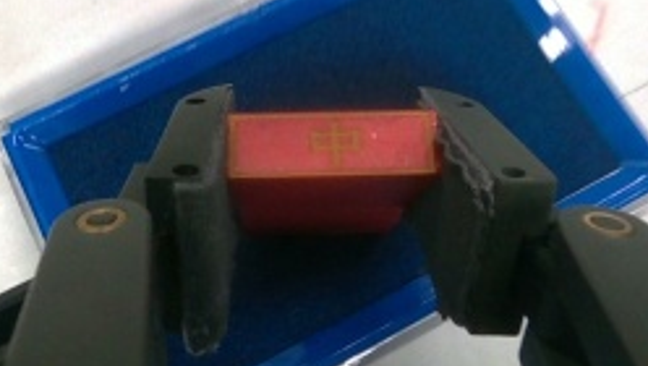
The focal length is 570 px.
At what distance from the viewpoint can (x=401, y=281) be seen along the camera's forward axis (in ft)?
0.41

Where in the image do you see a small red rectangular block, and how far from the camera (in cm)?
(333, 168), 9.6 cm

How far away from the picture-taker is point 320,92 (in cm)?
13.6

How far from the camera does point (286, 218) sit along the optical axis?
11.2 centimetres

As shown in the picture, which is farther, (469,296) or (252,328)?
(252,328)

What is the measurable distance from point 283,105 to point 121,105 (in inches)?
1.51

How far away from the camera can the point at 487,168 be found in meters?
0.08

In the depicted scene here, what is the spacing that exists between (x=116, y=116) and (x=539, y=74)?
10.1cm

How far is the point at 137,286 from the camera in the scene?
0.06 meters

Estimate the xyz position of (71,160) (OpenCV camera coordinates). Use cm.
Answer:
(-5.9, -0.5, 12.8)

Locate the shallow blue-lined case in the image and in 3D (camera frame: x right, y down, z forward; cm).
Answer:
(518, 45), at (4.7, -3.3, 14.0)

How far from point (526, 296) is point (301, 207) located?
0.04 m

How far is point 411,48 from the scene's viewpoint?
13.9cm

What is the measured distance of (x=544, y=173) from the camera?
8.2 cm

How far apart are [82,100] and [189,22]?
41mm

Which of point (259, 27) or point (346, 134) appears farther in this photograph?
point (259, 27)

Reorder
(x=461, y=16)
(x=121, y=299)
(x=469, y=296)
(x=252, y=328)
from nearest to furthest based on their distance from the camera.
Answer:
(x=121, y=299) → (x=469, y=296) → (x=252, y=328) → (x=461, y=16)

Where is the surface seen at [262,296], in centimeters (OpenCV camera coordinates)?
(-1.4, 2.5, 12.3)

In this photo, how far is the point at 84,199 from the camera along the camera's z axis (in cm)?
12.6
